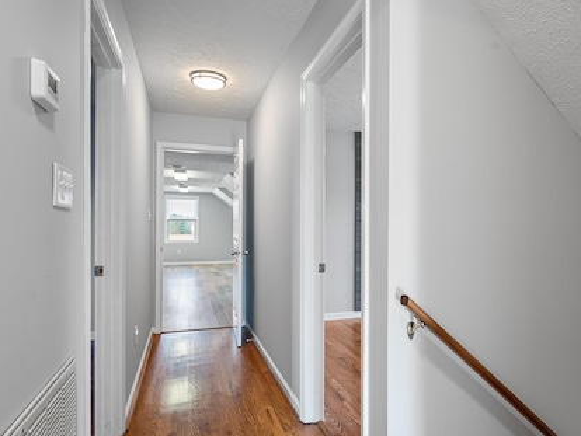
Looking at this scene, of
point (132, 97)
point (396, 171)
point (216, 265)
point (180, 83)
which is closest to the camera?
point (396, 171)

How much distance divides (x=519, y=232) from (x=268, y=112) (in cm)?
244

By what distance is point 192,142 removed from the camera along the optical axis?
4.49 metres

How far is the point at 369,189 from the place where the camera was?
1503 mm

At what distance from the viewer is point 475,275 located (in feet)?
4.65

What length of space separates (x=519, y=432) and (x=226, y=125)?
13.4 feet

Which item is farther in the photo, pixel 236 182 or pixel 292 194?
pixel 236 182

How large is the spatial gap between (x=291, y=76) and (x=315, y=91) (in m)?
0.42

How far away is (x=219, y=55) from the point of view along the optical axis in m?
2.94

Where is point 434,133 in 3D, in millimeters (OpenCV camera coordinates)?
(552, -320, 1379)

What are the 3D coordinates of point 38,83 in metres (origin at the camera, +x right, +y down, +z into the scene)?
(-0.60, -0.33, 1.00)

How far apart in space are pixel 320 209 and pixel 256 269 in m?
1.70

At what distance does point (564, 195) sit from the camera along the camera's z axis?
5.00ft

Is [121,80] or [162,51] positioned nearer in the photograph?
[121,80]

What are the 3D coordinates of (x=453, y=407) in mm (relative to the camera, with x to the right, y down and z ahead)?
(634, 730, 1373)

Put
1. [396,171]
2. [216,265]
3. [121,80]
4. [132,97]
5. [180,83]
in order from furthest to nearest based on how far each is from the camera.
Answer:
[216,265] → [180,83] → [132,97] → [121,80] → [396,171]

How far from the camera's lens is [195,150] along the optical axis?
176 inches

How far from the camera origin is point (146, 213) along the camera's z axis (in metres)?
3.72

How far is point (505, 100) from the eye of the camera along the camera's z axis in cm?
147

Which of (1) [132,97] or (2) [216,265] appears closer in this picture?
(1) [132,97]

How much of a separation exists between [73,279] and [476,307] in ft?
4.79

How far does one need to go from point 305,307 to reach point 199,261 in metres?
10.7

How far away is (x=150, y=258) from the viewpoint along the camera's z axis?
4.13m
